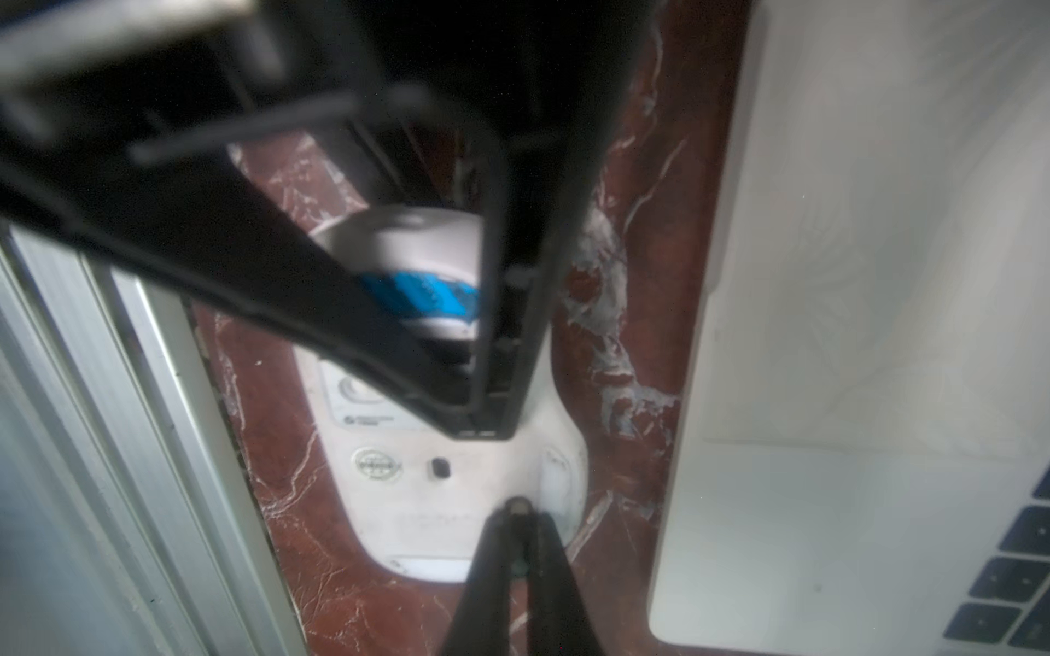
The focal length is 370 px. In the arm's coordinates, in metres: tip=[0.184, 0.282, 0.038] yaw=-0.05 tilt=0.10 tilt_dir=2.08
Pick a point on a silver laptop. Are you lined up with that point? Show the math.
Silver laptop: at (855, 534)
Where the gripper would land: (522, 460)
Error right in the picture ≈ 0.101 m
Error up in the picture ≈ -0.014 m
Picture right, in the arm's axes = (cos(yaw), sin(yaw)) = (cos(-0.05), sin(-0.05)) = (0.999, -0.050)
Picture up, in the arm's axes = (-sin(yaw), cos(yaw)) = (0.050, 0.999)
Move = error right · picture right + error up · picture up = 0.101 · (0.999, -0.050) + (-0.014) · (0.050, 0.999) = (0.100, -0.019) m
New position = tip + move = (0.184, 0.282) + (0.100, -0.019) = (0.284, 0.263) m
Distance to move = √(0.100² + (-0.019)²) = 0.102 m
Lined up (within 0.02 m)? 0.102 ≥ 0.02, so no
